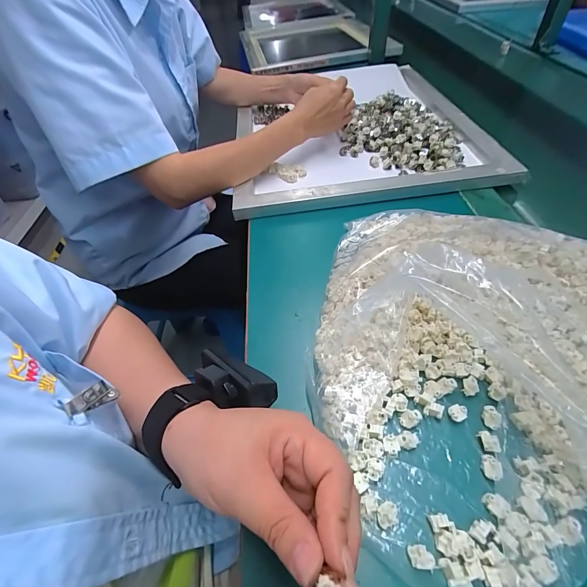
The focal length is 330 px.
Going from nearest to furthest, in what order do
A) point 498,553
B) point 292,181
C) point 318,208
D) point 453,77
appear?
point 498,553 → point 318,208 → point 292,181 → point 453,77

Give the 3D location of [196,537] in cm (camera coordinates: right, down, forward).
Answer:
(-7.4, 18.8, 25.3)

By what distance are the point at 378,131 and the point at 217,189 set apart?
0.30m

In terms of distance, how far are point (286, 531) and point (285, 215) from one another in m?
0.40

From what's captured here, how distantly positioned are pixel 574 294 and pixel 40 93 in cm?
62.3

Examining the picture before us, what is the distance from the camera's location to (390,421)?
0.27 m

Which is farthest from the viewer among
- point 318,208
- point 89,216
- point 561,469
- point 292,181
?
point 89,216

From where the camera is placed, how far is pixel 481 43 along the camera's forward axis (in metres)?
0.96

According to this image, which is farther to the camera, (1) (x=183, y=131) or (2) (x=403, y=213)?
(1) (x=183, y=131)

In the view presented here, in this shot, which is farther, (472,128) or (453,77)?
(453,77)

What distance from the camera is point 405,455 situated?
0.841 ft

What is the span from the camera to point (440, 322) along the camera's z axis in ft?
1.02

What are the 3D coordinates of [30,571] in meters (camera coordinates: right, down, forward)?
(-0.118, 0.124, 0.147)

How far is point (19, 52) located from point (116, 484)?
464mm

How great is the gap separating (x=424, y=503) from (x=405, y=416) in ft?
0.20

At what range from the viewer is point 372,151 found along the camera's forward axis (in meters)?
0.57

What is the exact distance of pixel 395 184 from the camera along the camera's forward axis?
1.540ft

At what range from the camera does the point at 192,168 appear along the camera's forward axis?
453 millimetres

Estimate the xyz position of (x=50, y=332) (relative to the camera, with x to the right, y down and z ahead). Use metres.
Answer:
(-0.177, 0.029, 0.239)

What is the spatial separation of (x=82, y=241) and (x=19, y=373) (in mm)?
489

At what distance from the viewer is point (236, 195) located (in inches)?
19.32

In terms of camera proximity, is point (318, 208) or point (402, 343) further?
point (318, 208)

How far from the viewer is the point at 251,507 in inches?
6.31
